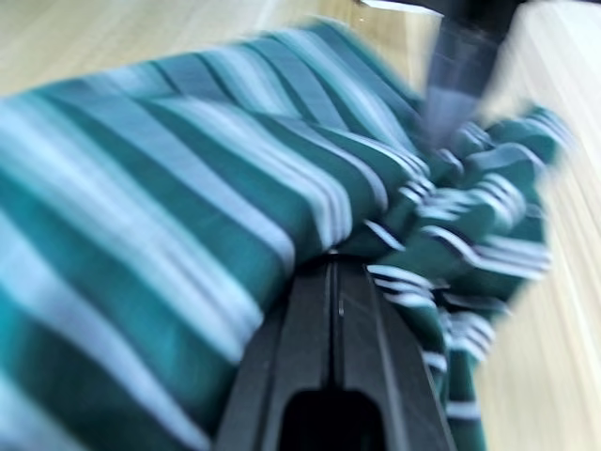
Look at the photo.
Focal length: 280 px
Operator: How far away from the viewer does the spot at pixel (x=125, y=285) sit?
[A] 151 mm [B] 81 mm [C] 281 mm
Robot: [B]
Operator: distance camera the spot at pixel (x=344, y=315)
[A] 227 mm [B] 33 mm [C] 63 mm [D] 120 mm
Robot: [C]
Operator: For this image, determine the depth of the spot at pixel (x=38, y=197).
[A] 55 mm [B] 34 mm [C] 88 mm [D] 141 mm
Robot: [C]
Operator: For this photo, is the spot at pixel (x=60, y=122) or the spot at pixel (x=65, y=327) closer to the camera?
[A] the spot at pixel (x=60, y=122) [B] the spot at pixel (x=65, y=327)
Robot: [B]
